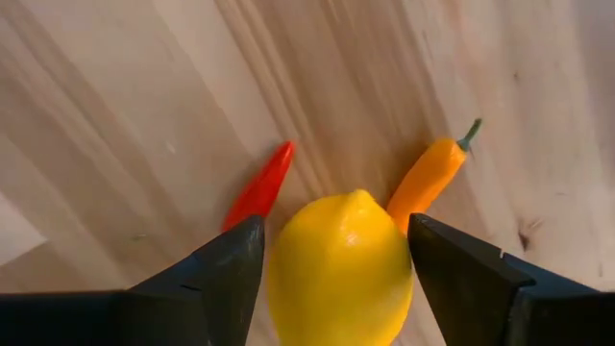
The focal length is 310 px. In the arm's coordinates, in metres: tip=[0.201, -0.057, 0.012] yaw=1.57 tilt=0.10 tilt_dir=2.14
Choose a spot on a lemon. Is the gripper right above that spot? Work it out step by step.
Lemon: pixel (338, 264)
Where the gripper would land: (343, 227)
Offset right in the picture ≈ -0.004 m
Offset up in the picture ≈ -0.004 m
Picture right, in the arm's axes = (cos(yaw), sin(yaw)) = (cos(1.57), sin(1.57)) = (0.001, 1.000)
Picture up, in the arm's axes = (-sin(yaw), cos(yaw)) = (-1.000, 0.001)
Move = offset right · picture right + offset up · picture up = -0.004 · (0.001, 1.000) + (-0.004) · (-1.000, 0.001) = (0.004, -0.004) m
Goal = tip + move = (0.201, -0.057) + (0.004, -0.004) = (0.205, -0.061) m
Length of the move = √(0.004² + (-0.004)²) = 0.006 m
Lined up (within 0.02 m)? 0.006 < 0.02, so yes
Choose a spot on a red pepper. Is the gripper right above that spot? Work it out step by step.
Red pepper: pixel (259, 187)
Where the gripper would land: (343, 227)
Offset right in the picture ≈ -0.029 m
Offset up in the picture ≈ 0.009 m
Picture right, in the arm's axes = (cos(yaw), sin(yaw)) = (cos(1.57), sin(1.57)) = (0.001, 1.000)
Picture up, in the arm's axes = (-sin(yaw), cos(yaw)) = (-1.000, 0.001)
Move = offset right · picture right + offset up · picture up = -0.029 · (0.001, 1.000) + 0.009 · (-1.000, 0.001) = (-0.009, -0.029) m
Goal = tip + move = (0.201, -0.057) + (-0.009, -0.029) = (0.192, -0.086) m
Length of the move = √((-0.009)² + (-0.029)²) = 0.030 m
Lined up (within 0.02 m)? 0.030 ≥ 0.02, so no
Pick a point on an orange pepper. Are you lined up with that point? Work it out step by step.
Orange pepper: pixel (429, 178)
Where the gripper would land: (343, 227)
Offset right in the picture ≈ 0.036 m
Offset up in the picture ≈ 0.013 m
Picture right, in the arm's axes = (cos(yaw), sin(yaw)) = (cos(1.57), sin(1.57)) = (0.001, 1.000)
Picture up, in the arm's axes = (-sin(yaw), cos(yaw)) = (-1.000, 0.001)
Move = offset right · picture right + offset up · picture up = 0.036 · (0.001, 1.000) + 0.013 · (-1.000, 0.001) = (-0.013, 0.036) m
Goal = tip + move = (0.201, -0.057) + (-0.013, 0.036) = (0.188, -0.021) m
Length of the move = √((-0.013)² + 0.036²) = 0.038 m
Lined up (within 0.02 m)? 0.038 ≥ 0.02, so no
